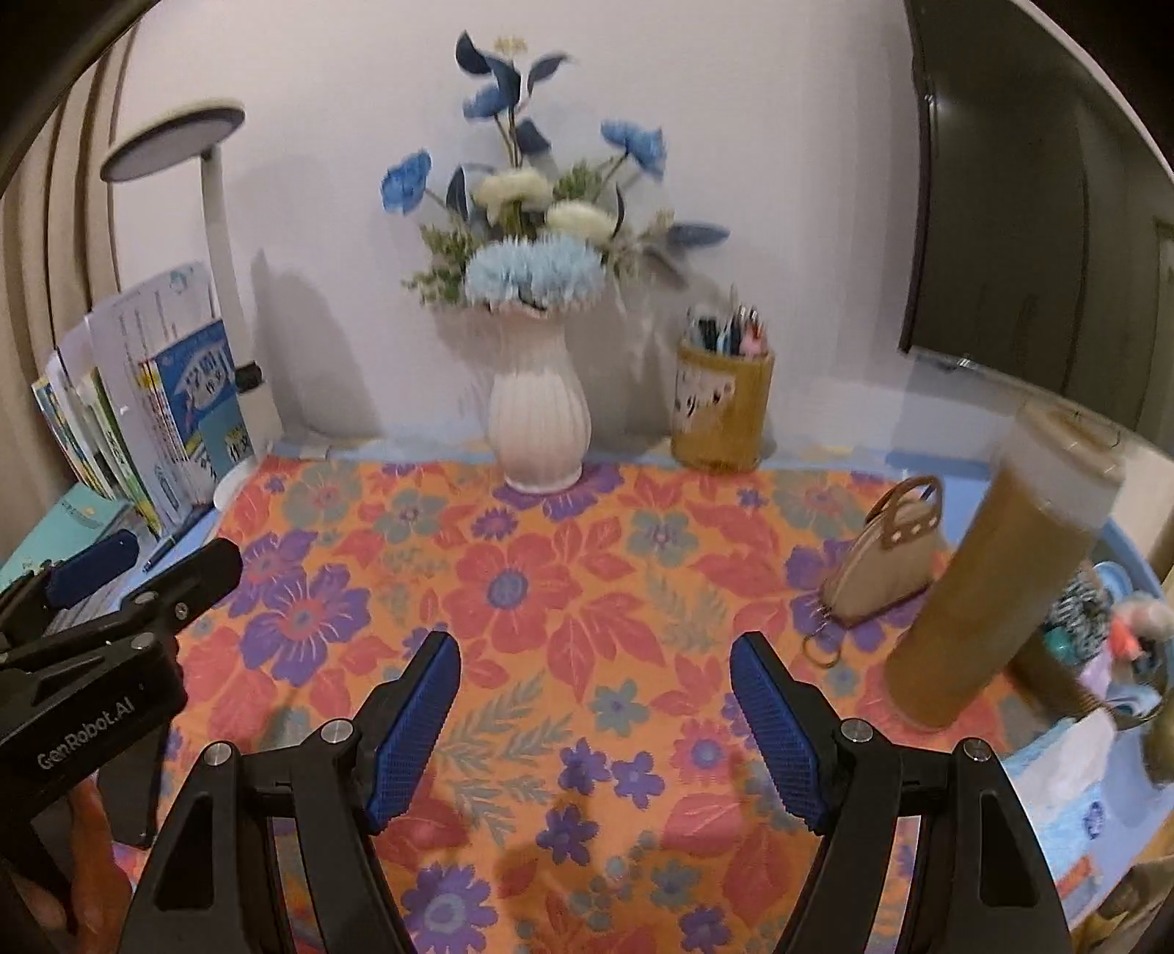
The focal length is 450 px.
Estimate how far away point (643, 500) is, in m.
0.390
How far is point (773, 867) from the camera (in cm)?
15.8
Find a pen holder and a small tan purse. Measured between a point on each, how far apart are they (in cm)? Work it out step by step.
Pen holder: at (723, 412), depth ≈ 38.5 cm
Small tan purse: at (892, 566), depth ≈ 25.5 cm
Gap in the image plane ≈ 15.2 cm
Depth gap = 38.5 - 25.5 = 13.0 cm
Total distance = √(gap in the image plane² + depth gap²) = √(15.2² + 13.0²) = 20.0 cm
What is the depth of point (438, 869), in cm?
16.0
